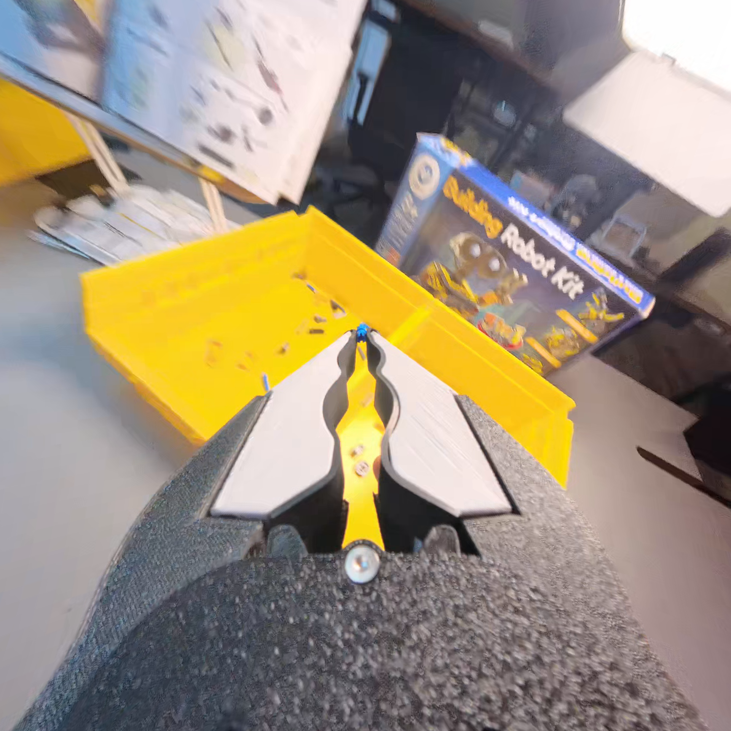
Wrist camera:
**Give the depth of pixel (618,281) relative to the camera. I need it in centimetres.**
approx. 31.0 centimetres

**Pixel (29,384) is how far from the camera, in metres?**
approx. 0.274 metres

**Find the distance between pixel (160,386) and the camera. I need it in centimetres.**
approx. 26.3 centimetres

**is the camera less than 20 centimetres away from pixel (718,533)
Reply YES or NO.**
NO

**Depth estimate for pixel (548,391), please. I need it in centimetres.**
approx. 37.4 centimetres

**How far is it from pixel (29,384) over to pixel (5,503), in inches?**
approx. 4.1 inches

